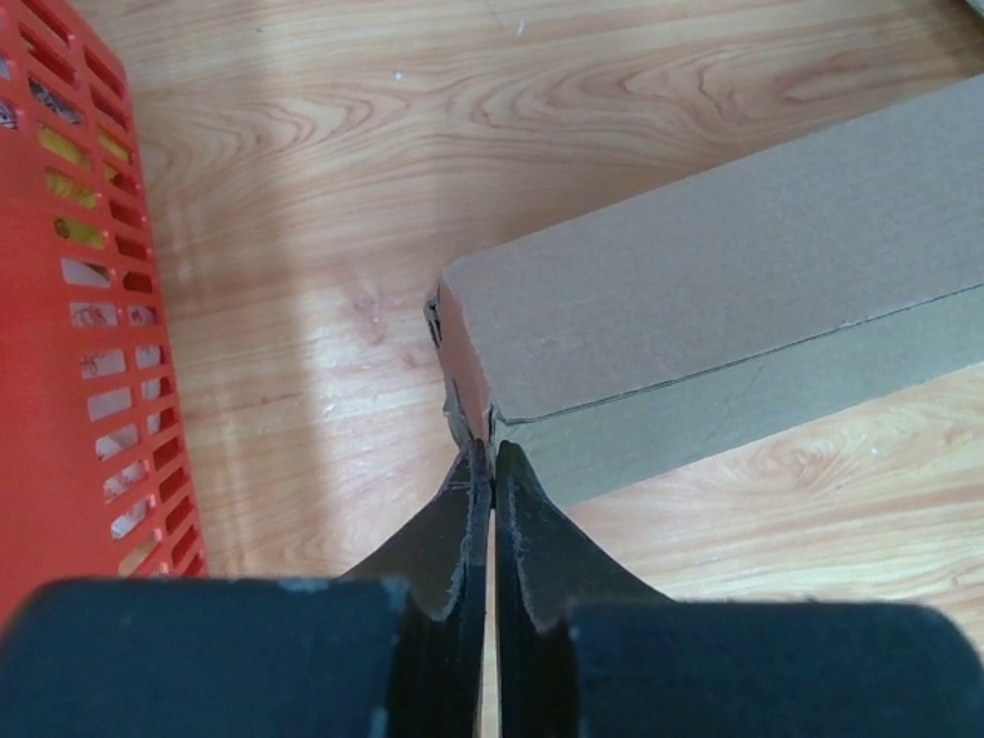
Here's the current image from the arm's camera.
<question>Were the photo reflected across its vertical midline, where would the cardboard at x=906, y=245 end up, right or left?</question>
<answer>left</answer>
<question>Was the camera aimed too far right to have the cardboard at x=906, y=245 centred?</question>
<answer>no</answer>
